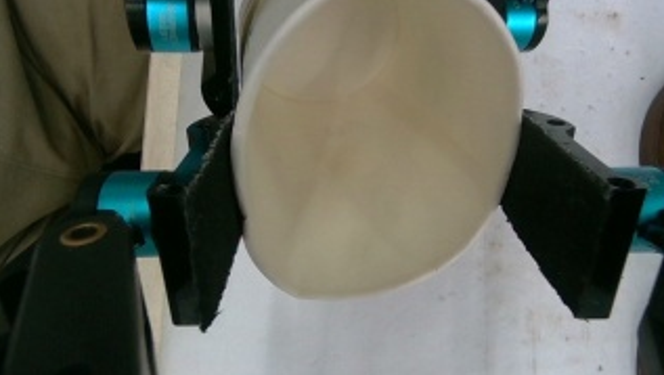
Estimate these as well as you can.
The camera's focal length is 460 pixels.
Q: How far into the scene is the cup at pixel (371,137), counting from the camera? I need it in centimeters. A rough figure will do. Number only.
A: 14
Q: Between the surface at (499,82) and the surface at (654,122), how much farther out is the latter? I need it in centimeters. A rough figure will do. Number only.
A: 12
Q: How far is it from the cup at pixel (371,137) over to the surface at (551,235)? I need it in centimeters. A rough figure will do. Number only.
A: 6
